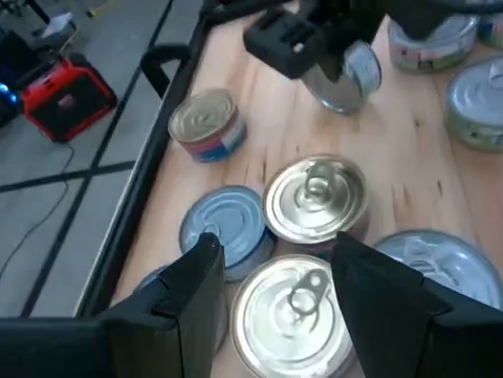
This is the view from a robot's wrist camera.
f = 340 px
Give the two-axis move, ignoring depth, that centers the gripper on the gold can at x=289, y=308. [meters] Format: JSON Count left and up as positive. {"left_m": -0.020, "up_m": -0.098}
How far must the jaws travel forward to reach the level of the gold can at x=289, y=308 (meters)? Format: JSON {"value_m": 0.095}
